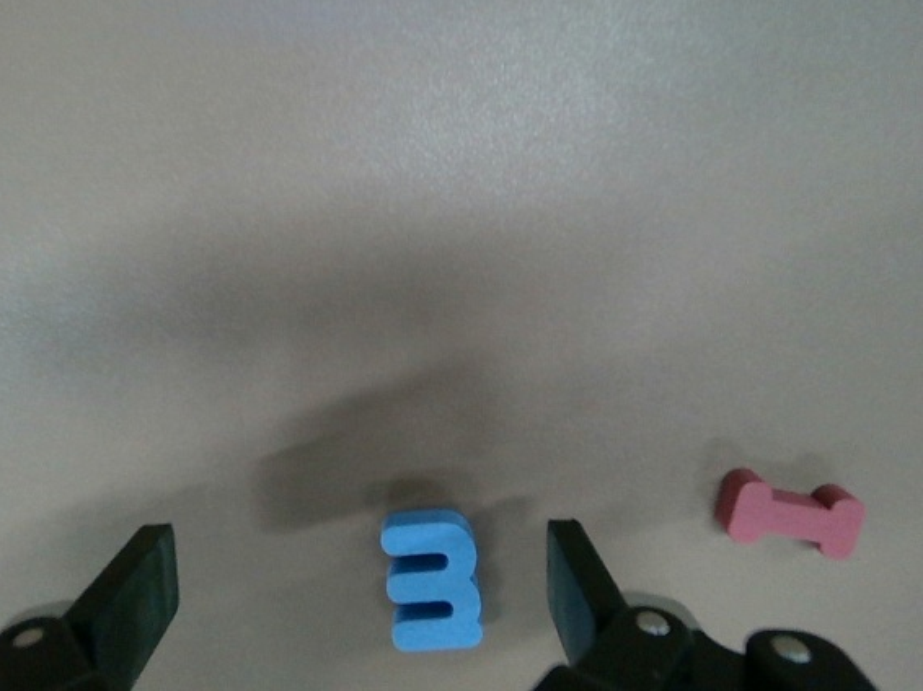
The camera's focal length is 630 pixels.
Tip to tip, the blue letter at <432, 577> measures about 0.038 meters.
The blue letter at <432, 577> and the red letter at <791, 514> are 0.092 meters apart.
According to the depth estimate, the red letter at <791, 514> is 0.158 meters from the camera.
